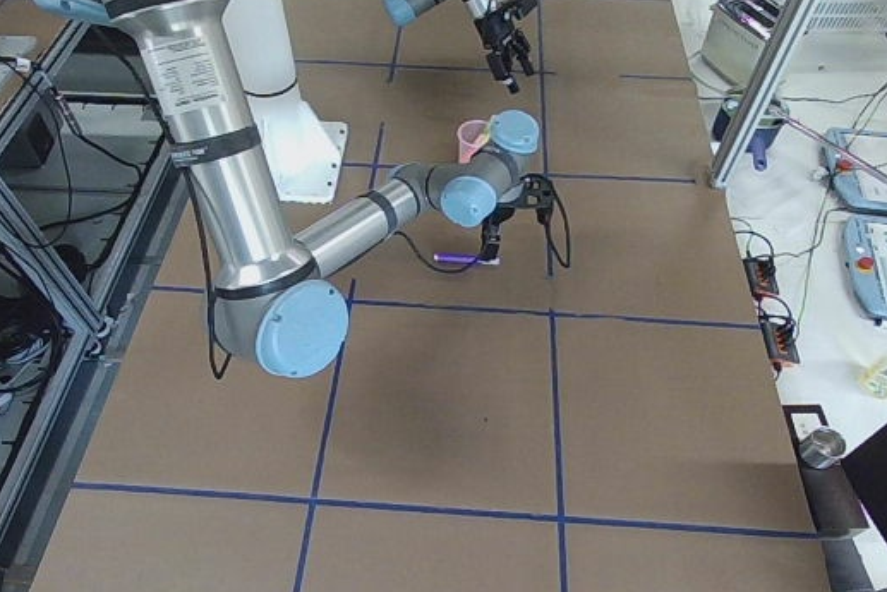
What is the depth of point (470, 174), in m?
0.95
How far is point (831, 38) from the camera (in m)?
1.97
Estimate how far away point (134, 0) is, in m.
0.57
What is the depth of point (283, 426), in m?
1.10
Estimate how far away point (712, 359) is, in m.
1.18
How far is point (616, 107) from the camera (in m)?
1.62
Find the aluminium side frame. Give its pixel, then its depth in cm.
(21, 244), 174.9 cm
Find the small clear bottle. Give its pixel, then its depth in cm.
(884, 373), 120.8 cm
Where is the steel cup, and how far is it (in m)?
(822, 448), 1.084 m
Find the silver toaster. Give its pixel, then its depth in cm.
(740, 24), 174.5 cm
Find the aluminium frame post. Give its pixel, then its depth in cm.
(783, 60), 117.0 cm
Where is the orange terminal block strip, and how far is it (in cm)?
(778, 333), 129.3 cm
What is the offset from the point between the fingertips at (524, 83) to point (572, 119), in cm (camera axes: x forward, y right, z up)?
14.4, 14.1, -3.5
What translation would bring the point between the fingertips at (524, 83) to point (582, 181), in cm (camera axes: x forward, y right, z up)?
2.1, 13.7, -21.7
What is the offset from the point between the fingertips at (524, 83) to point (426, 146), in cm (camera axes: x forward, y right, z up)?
8.4, -22.3, -12.0
